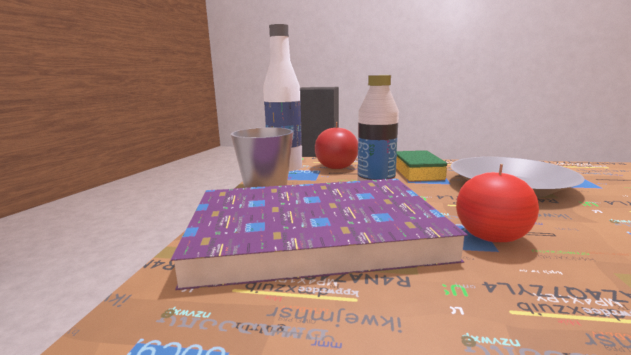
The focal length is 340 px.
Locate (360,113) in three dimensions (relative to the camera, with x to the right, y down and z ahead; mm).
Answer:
(61, -86, 466)

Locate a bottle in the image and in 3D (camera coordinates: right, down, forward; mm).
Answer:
(377, 132), at (82, -60, 454)

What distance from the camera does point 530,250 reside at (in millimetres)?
313

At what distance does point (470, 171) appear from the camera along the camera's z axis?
20.57 inches

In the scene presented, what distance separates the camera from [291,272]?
0.276 metres

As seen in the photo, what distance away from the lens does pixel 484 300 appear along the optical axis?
24.6cm

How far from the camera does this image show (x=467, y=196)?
12.55 inches

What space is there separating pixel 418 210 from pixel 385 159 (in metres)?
0.138

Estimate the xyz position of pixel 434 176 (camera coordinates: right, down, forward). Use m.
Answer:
(0.178, -0.002, 0.512)

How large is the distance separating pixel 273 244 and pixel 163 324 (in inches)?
3.72

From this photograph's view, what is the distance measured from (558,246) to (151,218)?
255.6cm

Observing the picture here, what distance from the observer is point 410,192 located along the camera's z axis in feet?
1.276

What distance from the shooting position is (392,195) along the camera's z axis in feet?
1.250

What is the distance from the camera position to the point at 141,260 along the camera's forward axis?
6.201ft

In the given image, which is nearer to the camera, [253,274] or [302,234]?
[253,274]

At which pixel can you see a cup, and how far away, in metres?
[263,156], 0.443 metres

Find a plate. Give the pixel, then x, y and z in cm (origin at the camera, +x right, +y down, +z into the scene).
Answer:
(522, 170), at (31.3, -1.0, 52.1)

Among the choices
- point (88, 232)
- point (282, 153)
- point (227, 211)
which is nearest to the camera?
point (227, 211)

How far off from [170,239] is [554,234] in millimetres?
2140

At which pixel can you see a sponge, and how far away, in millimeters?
(420, 165), 506 millimeters
